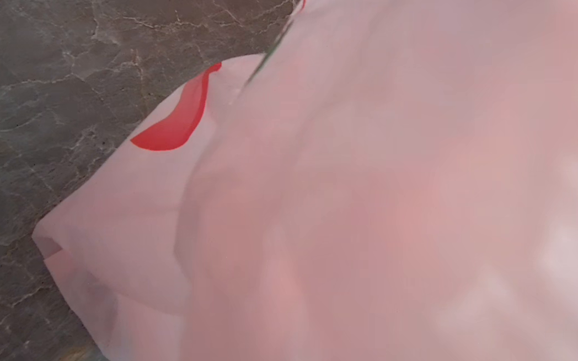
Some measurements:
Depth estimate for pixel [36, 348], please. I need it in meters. ~0.180 m
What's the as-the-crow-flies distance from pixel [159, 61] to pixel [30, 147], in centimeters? ~7.8 cm
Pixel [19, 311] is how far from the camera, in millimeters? ~180 mm
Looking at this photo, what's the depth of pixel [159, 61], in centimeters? ~22.3 cm
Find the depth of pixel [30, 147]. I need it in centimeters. ~19.1 cm
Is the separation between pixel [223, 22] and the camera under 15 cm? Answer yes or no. no
